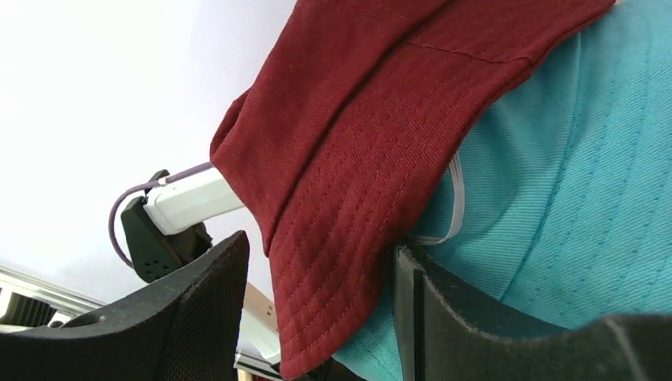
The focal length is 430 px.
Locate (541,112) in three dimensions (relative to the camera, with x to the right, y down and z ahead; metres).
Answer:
(0.063, -0.024, 0.128)

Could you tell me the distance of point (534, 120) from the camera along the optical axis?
128 mm

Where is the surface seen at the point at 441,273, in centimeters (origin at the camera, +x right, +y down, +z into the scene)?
(2.5, 2.0, 10.3)

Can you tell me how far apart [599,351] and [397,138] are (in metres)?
0.105

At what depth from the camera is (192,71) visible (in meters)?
0.849

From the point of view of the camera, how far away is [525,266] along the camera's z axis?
0.124 m

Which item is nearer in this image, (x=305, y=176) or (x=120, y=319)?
(x=120, y=319)

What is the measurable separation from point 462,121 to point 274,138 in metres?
0.074

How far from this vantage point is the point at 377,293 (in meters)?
0.138

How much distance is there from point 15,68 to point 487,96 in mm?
1006

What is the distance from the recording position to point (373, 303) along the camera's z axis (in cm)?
13.8

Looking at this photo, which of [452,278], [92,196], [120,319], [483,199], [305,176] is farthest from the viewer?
[92,196]

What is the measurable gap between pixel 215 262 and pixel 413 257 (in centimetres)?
5.2

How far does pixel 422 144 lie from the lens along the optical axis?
0.428ft

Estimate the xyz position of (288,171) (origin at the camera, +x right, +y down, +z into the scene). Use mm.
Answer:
(-18, -7, 160)

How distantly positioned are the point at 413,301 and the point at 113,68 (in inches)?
35.90

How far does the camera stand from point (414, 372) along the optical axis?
102 mm

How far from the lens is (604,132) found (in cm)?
11.9

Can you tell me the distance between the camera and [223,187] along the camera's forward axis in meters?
0.482

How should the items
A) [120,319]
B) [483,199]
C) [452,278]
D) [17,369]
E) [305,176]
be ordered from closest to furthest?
[17,369] → [120,319] → [452,278] → [483,199] → [305,176]

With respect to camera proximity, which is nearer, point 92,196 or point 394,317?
point 394,317

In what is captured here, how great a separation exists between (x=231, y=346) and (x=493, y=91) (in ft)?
0.346

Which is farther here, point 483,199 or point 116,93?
point 116,93
